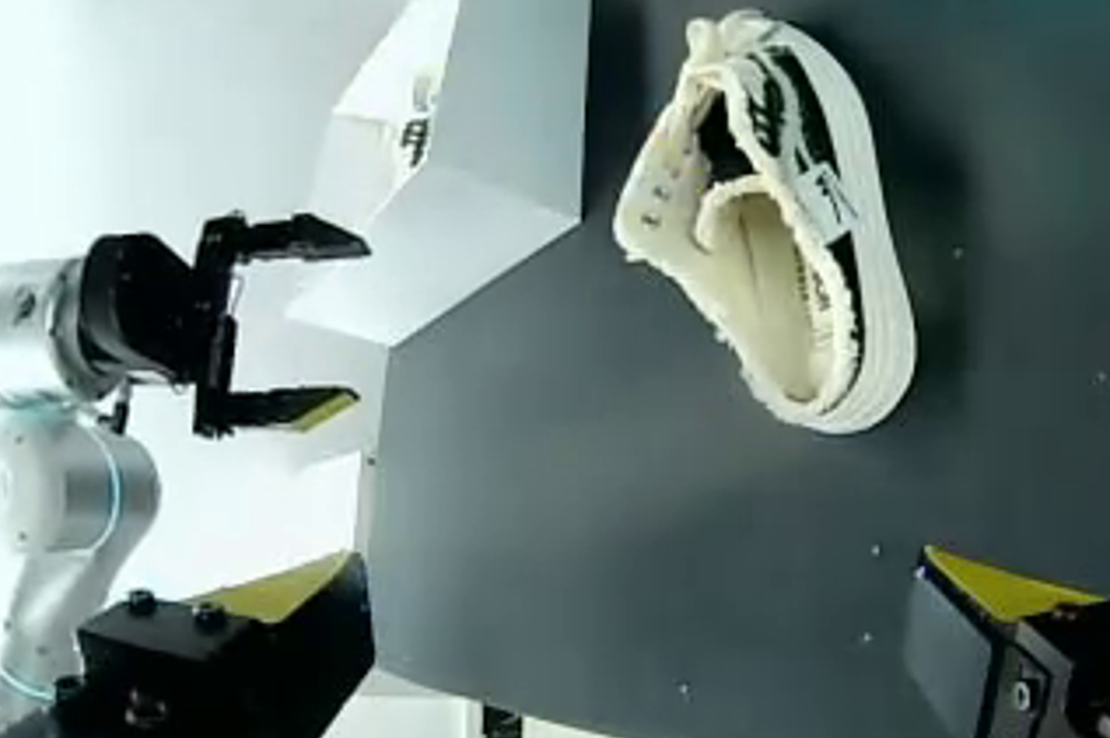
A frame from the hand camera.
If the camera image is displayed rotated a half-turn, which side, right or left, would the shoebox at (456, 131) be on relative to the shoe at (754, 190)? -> right
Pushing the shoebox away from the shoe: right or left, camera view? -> left
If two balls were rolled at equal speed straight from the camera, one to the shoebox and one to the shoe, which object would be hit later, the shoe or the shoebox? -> the shoebox
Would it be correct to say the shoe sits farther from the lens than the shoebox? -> no
